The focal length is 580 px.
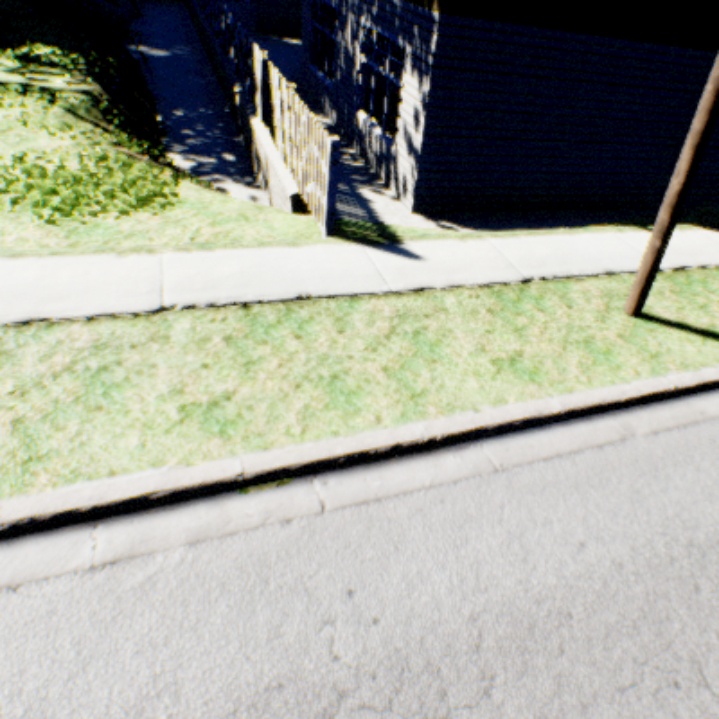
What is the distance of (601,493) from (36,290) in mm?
5244

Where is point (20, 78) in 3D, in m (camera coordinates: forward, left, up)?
(11.69, 6.51, 5.53)

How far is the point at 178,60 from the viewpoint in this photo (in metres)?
19.0

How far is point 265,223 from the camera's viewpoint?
7.59 m

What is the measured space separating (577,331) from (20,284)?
5.42 m

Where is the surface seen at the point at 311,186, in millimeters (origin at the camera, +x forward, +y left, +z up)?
(7560, 609, 2316)

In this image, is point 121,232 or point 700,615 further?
point 121,232

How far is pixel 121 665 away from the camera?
3.31 m

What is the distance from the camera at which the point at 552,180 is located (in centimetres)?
1113

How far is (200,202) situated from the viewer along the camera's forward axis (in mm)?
8074

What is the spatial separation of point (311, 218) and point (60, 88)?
6919mm

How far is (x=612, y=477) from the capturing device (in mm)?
4454

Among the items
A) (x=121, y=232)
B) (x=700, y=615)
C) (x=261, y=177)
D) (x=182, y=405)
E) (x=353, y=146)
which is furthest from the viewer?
(x=353, y=146)

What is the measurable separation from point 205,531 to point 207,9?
808 inches

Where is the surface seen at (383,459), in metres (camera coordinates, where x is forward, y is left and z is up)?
(4.49, -0.21, -0.73)

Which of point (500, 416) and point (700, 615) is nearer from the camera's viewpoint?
point (700, 615)

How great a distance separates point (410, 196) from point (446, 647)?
8.65 meters

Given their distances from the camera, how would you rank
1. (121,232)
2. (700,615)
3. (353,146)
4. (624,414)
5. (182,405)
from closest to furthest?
(700,615), (182,405), (624,414), (121,232), (353,146)

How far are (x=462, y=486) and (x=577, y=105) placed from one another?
9.00m

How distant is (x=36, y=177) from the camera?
7751mm

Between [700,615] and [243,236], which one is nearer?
[700,615]

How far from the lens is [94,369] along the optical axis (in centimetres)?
490

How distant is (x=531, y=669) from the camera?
10.9 ft
